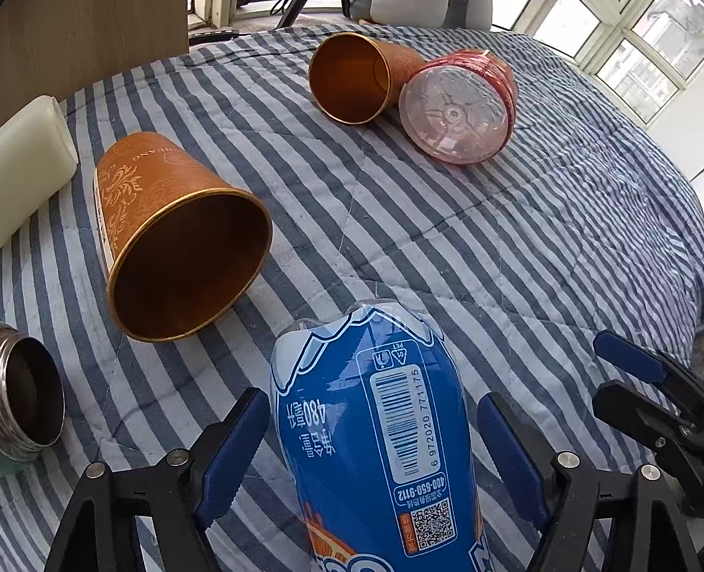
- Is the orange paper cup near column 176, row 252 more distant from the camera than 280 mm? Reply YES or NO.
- NO
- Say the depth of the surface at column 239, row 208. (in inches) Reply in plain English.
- The surface at column 239, row 208 appears at a camera distance of 5 in.
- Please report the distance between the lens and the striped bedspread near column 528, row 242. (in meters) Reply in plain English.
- The range from the camera to the striped bedspread near column 528, row 242 is 0.21 m.
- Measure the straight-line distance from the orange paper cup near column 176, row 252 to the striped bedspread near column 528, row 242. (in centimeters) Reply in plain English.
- The straight-line distance between the orange paper cup near column 176, row 252 and the striped bedspread near column 528, row 242 is 23 cm.
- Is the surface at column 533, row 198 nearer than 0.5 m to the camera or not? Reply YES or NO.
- YES
